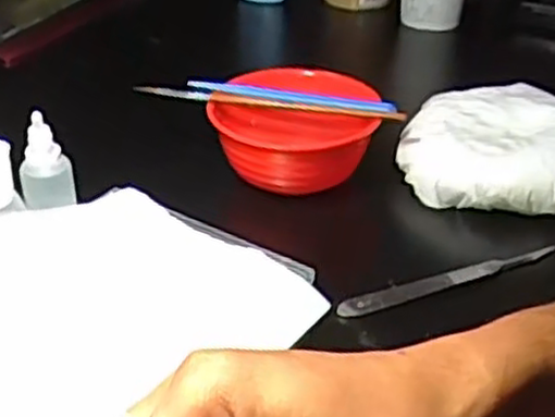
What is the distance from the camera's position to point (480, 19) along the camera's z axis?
76.5cm

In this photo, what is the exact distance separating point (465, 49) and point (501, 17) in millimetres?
43

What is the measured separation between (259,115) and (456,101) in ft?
0.435

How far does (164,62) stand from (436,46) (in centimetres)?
25.3

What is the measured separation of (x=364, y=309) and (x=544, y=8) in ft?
1.423

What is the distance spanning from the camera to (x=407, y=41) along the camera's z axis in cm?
77.9

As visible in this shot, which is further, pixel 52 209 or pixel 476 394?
pixel 52 209

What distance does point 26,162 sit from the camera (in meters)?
0.470

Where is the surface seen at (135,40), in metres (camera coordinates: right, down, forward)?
(-0.129, -0.152, 0.727)

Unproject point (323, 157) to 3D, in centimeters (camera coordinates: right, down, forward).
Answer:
(2.7, -3.0, 48.5)

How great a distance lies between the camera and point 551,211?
502 mm

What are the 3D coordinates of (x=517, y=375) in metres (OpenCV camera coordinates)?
(0.080, 0.055, 0.283)

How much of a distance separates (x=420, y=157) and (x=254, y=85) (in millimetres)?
116

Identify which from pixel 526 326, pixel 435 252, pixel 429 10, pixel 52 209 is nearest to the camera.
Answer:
pixel 526 326

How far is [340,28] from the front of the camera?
33.25 inches

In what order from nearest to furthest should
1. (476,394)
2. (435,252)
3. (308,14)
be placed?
(476,394) → (435,252) → (308,14)

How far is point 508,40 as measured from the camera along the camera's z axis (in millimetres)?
756

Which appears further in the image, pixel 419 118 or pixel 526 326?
pixel 419 118

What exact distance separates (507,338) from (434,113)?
27.2cm

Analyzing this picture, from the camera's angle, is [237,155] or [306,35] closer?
[237,155]

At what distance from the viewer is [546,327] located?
0.993 ft

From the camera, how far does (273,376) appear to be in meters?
0.249

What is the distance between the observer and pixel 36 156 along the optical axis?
0.470 meters
